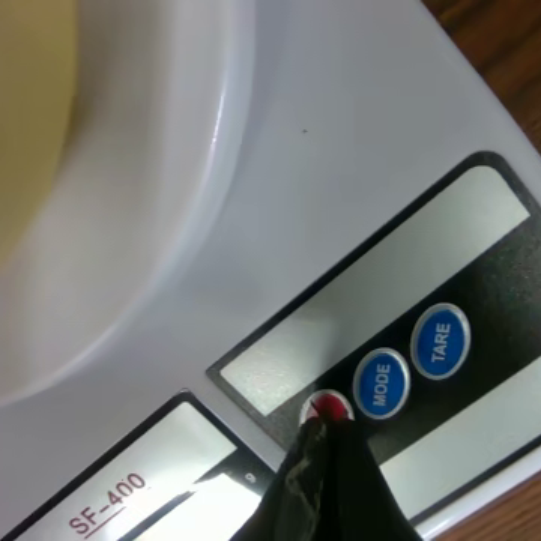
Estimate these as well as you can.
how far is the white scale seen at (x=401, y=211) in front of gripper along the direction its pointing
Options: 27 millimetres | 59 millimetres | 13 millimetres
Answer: 13 millimetres
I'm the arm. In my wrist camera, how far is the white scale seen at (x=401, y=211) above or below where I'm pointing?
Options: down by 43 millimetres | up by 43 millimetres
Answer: up by 43 millimetres
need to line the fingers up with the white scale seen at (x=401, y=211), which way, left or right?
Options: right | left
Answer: right
